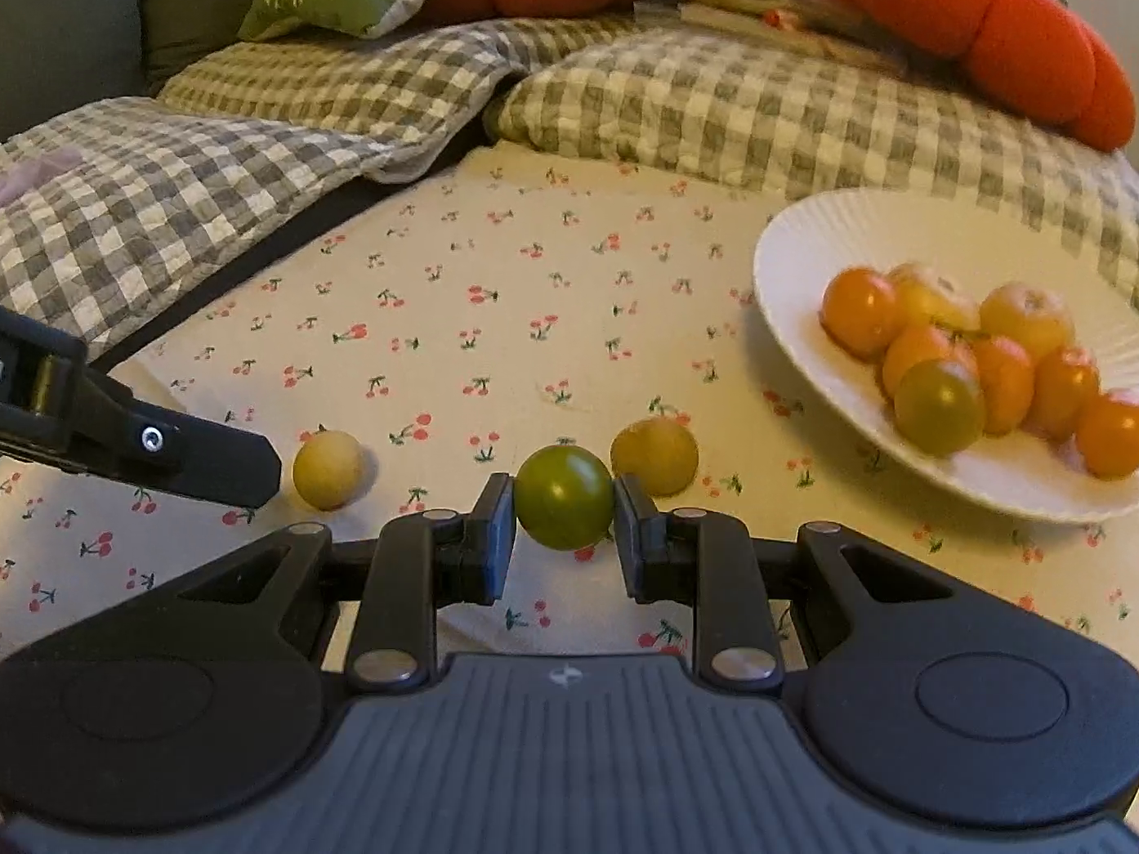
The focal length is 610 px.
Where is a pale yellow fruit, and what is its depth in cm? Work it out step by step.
Location: (656, 449)
Endpoints: (619, 433), (694, 476)
Apparent span = √((694 − 619)² + (476 − 433)²) = 86 px
True span ≈ 2.9 cm
Distance = focal length × true span / apparent span = 610 × 2.9 / 86 = 20.6 cm
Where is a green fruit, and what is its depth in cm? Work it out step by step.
Location: (560, 486)
Endpoints: (563, 445), (563, 550)
Apparent span = 550 − 445 = 105 px
True span ≈ 2.5 cm
Distance = focal length × true span / apparent span = 610 × 2.5 / 105 = 14.5 cm
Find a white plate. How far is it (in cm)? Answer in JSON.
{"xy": [833, 232], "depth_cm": 26.9}
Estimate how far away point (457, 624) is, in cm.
16.8
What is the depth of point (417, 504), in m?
0.204
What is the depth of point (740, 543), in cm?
8.7
